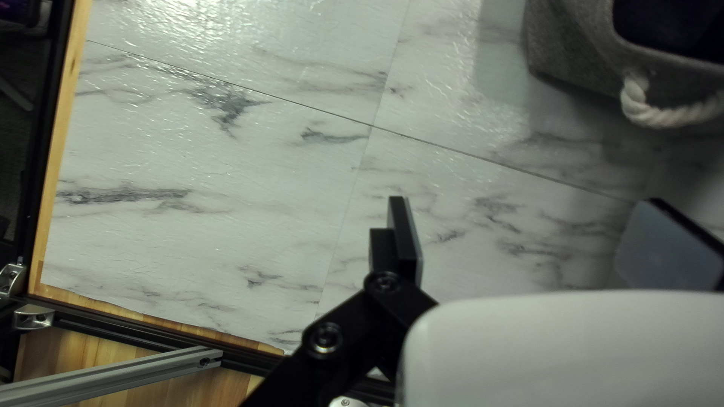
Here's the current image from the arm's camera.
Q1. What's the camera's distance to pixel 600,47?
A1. About 0.310 meters.

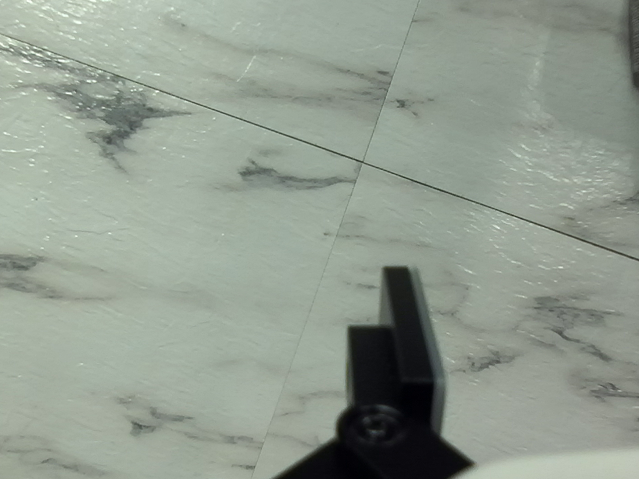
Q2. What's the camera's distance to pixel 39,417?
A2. About 0.453 meters.

